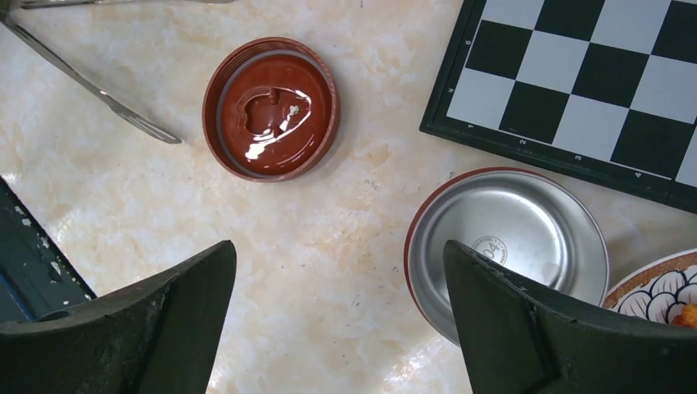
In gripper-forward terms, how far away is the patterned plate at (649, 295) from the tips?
1.4 centimetres

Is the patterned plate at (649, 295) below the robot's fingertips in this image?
Yes

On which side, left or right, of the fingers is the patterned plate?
Right

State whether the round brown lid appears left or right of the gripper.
Left

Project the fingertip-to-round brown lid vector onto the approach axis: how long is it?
17.5 centimetres

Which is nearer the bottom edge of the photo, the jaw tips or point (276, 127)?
The jaw tips

